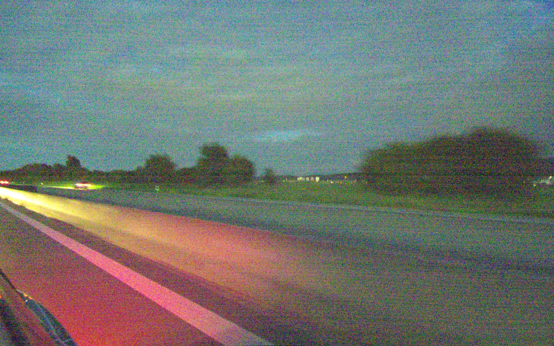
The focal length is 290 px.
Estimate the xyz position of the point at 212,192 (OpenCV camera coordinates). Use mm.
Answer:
(-7931, 2611, 37680)

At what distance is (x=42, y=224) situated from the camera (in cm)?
959

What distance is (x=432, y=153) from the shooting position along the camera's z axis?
24.1 meters

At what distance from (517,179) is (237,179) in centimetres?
2955

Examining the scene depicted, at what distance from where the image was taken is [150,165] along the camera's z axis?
57633 millimetres

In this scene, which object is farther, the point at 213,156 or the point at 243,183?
the point at 213,156

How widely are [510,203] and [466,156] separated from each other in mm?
4759

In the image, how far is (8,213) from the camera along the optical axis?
13.0 m

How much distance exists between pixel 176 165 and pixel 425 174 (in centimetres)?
4640

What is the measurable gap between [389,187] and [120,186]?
62811 mm

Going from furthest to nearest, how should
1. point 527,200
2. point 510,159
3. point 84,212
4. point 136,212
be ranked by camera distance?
point 510,159, point 527,200, point 136,212, point 84,212

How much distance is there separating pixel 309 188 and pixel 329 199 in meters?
6.00

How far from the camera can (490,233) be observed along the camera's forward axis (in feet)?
15.3

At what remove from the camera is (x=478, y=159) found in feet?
68.9

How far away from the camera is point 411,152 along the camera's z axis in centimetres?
2442

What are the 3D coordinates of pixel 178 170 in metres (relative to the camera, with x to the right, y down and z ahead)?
(-19.30, -0.24, 59.00)

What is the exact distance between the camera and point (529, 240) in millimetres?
4306

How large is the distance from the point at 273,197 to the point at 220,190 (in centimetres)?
1263

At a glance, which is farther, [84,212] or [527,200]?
[527,200]

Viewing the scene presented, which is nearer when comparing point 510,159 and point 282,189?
point 510,159

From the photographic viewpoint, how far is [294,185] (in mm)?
35102

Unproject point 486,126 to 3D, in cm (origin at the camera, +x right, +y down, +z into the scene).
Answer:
(1652, -341, 2224)

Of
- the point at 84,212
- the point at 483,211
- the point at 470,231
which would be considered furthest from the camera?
the point at 483,211
